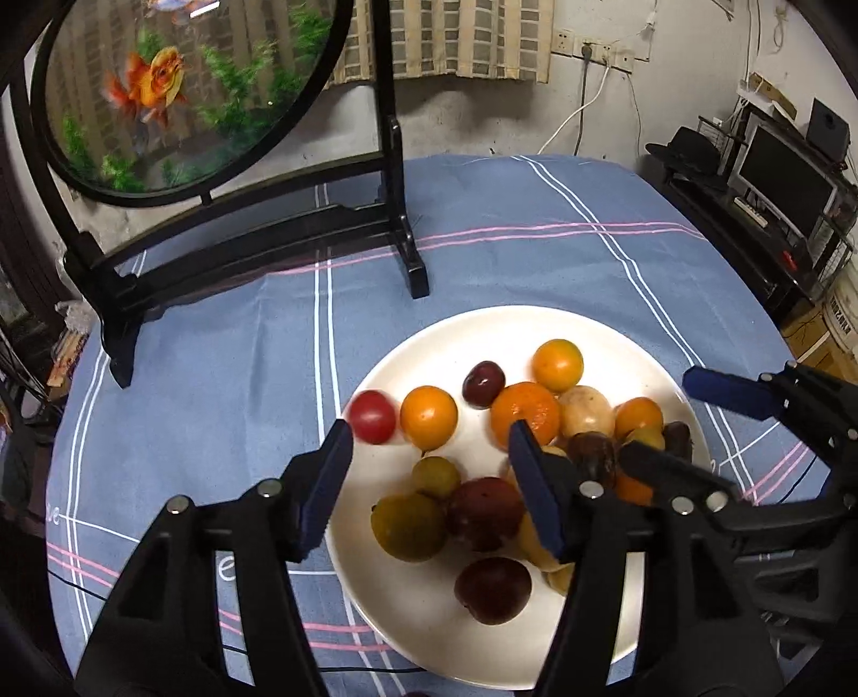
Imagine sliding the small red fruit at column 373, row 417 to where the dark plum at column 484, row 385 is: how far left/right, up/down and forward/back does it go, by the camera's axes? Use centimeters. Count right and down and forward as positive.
+6.6, -1.5, +2.6
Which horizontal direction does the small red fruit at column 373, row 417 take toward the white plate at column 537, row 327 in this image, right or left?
right
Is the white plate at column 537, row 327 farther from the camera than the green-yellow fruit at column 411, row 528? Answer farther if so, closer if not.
farther
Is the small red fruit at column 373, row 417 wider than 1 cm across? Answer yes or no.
yes
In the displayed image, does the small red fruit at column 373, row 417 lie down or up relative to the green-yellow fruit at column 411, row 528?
up
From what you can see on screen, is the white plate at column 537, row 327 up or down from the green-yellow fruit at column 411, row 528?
up
